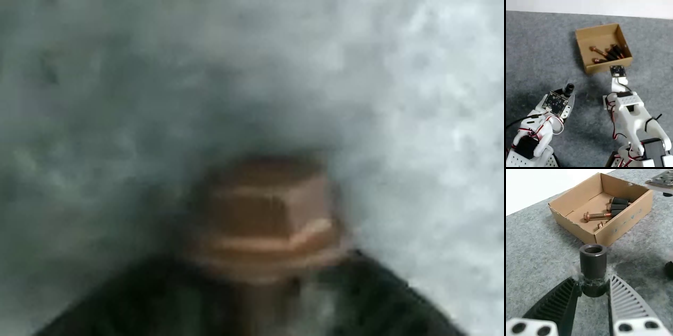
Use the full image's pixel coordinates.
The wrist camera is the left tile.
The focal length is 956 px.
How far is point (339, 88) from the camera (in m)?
0.116
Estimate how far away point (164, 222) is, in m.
0.120
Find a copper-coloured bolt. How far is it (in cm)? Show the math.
Pixel: (267, 218)
Edge pixels: (186, 222), (345, 222)
Size in the image = 345 − 186 = 159 px
Physical size ≈ 2.0 cm
Depth = focal length × physical size / size in the image = 956 × 2.0 / 159 = 12.0 cm
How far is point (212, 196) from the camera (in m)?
0.117
